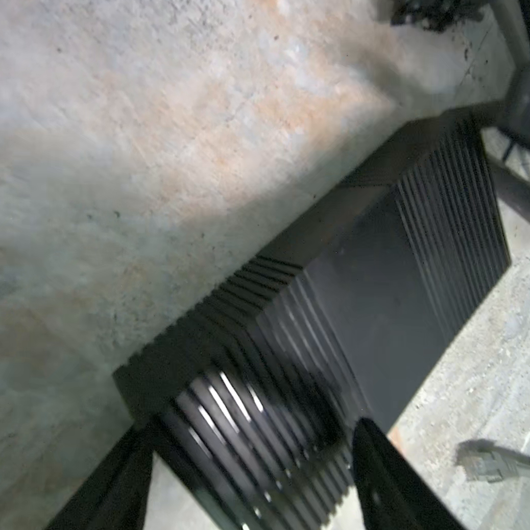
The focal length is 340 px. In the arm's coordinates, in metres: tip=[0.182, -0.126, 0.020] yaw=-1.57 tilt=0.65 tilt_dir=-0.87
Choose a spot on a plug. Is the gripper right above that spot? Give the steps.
Plug: at (480, 457)
Where the gripper would land: (249, 435)
Error right in the image ≈ 0.149 m
Error up in the image ≈ -0.063 m
Image right, in the arm's axes = (cos(yaw), sin(yaw)) = (cos(-1.57), sin(-1.57)) = (0.001, -1.000)
Image up, in the arm's axes = (-sin(yaw), cos(yaw)) = (1.000, 0.001)
Move = error right × image right + error up × image up = 0.149 × (0.001, -1.000) + (-0.063) × (1.000, 0.001) = (-0.063, -0.149) m
Target = tip + move = (0.182, -0.126) + (-0.063, -0.149) = (0.119, -0.275) m
Length of the move = √((-0.063)² + (-0.149)²) = 0.162 m
Lined up (within 0.02 m)? 0.162 ≥ 0.02, so no
